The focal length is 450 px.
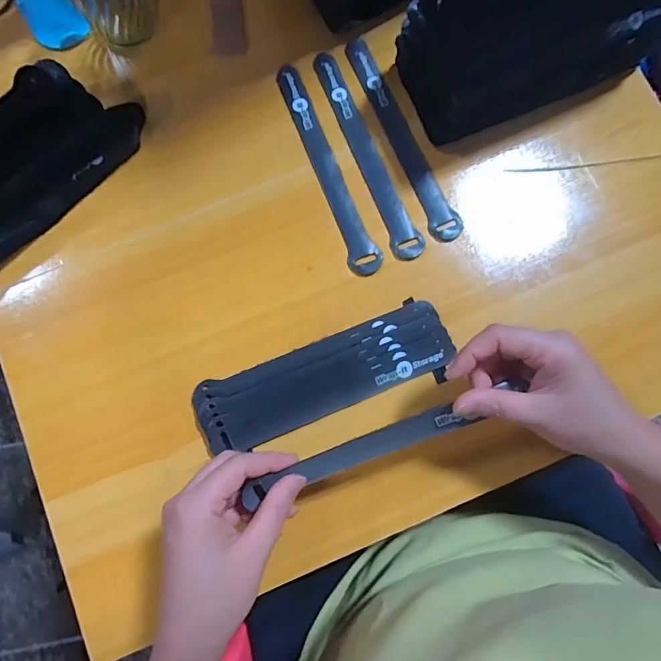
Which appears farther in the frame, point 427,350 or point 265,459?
point 427,350

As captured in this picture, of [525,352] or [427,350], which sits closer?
[525,352]

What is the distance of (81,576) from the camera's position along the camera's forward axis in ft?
1.12

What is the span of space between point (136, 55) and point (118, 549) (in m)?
0.45

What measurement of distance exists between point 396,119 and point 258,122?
0.411 ft

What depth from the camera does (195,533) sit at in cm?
25.2

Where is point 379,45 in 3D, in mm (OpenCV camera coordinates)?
(46, -266, 420)

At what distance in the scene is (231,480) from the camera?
0.884 feet

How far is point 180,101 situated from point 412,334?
30.4 cm

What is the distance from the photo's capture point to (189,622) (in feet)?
0.81

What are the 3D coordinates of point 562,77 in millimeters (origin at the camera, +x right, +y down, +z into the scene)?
(222, -242, 430)

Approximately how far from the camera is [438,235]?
38.0 cm

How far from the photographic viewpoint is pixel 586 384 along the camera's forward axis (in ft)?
0.90

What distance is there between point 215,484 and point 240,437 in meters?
0.08

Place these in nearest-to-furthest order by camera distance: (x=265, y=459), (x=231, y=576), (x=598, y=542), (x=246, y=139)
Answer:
(x=231, y=576)
(x=265, y=459)
(x=598, y=542)
(x=246, y=139)

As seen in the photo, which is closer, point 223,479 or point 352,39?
point 223,479

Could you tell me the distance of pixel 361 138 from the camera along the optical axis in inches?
15.79

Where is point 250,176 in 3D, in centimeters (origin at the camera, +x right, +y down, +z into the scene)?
(-7.1, -13.6, 40.1)

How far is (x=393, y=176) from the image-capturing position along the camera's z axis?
0.39m

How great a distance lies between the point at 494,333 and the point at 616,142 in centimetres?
28.9

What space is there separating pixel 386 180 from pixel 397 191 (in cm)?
1.4

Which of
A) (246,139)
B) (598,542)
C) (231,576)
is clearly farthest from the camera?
(246,139)

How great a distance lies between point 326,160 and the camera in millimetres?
397
